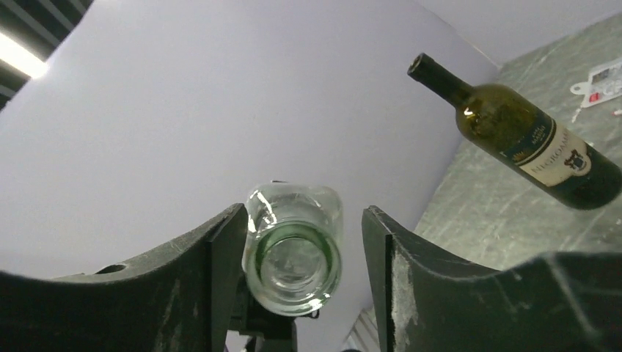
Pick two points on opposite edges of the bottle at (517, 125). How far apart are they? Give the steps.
Physical span ≈ 7.1 cm
Edges: (496, 157), (532, 104)
Apparent span = √((532 − 496)² + (157 − 104)²) = 64 px
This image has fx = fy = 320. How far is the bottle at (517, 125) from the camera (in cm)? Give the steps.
Depth = focal length × physical span / apparent span = 320 × 7.1 / 64 = 35.5 cm
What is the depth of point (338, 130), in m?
0.756
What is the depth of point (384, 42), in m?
0.782
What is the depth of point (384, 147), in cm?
77.4
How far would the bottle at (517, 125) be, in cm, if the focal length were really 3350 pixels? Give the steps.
Depth = focal length × physical span / apparent span = 3350 × 7.1 / 64 = 371.6 cm
